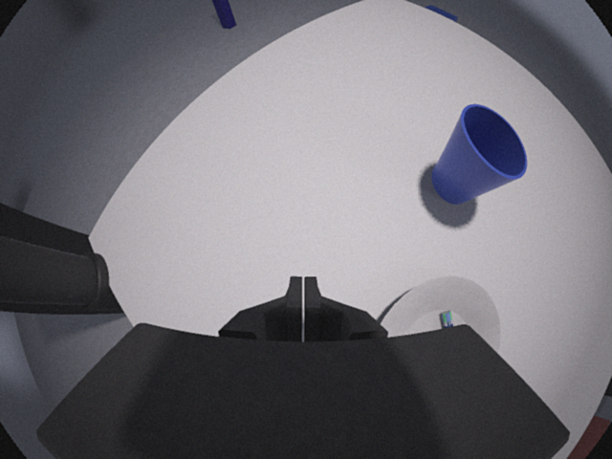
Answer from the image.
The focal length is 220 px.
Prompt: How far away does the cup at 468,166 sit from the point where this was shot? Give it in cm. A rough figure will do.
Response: 15 cm

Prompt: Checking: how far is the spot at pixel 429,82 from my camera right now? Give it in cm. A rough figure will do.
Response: 26 cm

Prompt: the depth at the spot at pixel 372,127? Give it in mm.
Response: 248 mm

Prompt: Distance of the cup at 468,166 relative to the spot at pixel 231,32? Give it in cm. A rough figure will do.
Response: 281 cm

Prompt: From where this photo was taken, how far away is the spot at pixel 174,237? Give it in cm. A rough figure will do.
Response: 24 cm

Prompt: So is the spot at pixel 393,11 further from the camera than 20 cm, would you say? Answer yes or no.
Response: Yes

